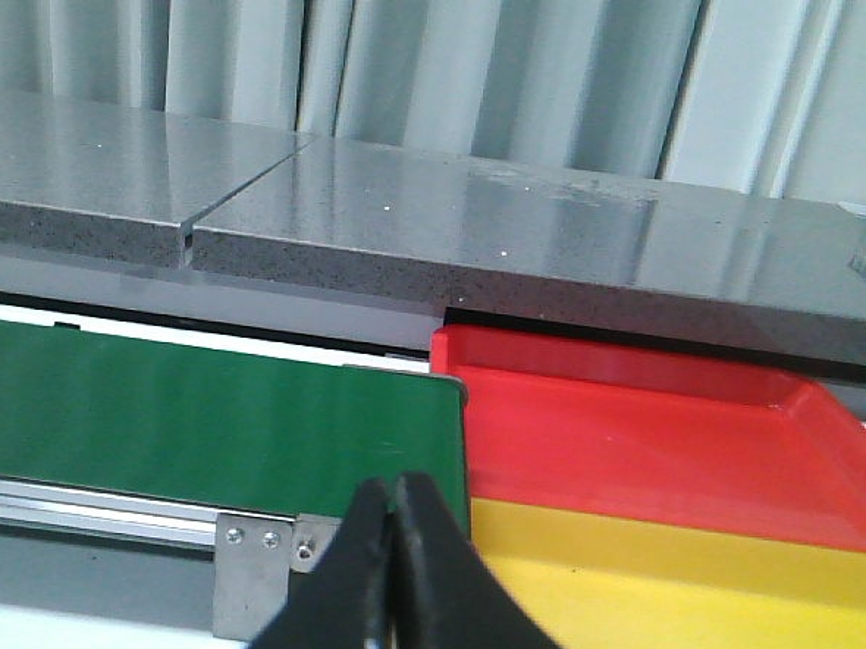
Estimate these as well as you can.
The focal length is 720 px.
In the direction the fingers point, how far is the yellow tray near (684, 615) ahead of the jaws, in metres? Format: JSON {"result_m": 0.206}
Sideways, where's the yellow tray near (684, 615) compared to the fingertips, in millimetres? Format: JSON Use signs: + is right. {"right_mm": 147}
